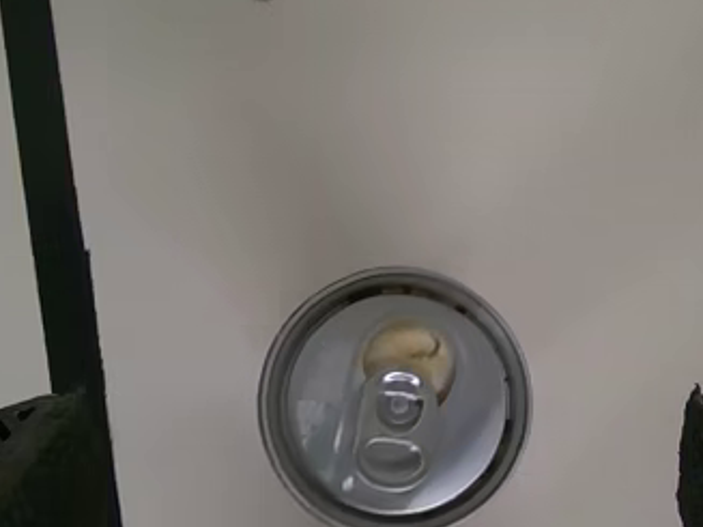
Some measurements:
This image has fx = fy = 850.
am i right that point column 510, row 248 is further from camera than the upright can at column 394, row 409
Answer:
yep
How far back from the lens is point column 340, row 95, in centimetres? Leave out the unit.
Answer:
33.5
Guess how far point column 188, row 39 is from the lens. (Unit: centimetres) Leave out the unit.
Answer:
33.9
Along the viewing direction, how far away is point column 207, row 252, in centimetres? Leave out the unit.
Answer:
32.7
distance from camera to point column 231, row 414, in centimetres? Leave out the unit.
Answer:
31.7
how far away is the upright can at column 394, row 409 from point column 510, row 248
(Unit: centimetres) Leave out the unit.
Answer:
16.9
